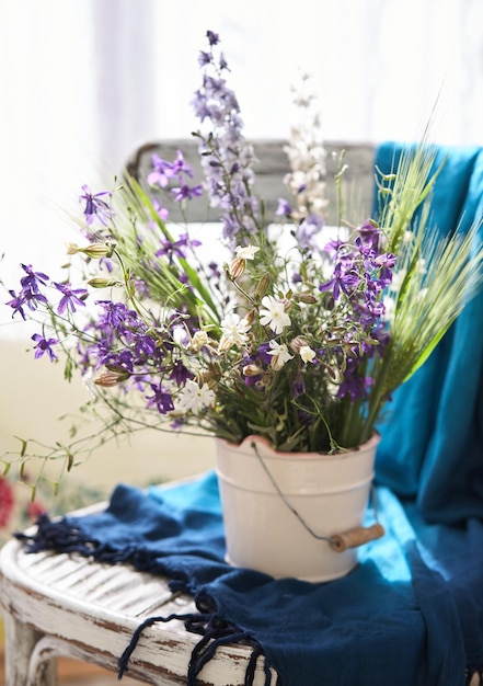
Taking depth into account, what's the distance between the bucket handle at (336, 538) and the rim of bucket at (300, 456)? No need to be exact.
0.1 meters

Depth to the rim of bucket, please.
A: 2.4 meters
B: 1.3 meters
B

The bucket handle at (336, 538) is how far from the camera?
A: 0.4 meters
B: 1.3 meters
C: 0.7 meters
B

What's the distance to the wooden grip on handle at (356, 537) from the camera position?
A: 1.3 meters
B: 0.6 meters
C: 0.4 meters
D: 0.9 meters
A

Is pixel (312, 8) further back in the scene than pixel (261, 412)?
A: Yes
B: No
A

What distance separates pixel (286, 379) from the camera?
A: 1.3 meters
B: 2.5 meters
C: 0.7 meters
A

